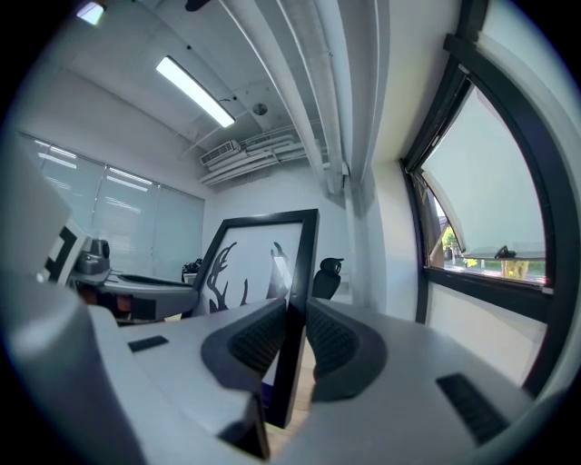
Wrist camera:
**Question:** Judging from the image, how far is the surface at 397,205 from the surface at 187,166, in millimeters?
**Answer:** 3727 mm or so.

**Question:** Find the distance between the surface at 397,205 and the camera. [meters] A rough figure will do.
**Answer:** Maybe 0.89 m.

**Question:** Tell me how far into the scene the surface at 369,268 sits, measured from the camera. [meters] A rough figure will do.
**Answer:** Around 1.56 m.

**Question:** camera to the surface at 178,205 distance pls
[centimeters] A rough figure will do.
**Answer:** Close to 225 cm.

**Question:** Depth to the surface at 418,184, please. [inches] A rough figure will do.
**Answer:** Its depth is about 31 in.

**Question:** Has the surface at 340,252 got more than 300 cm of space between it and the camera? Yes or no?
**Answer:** no

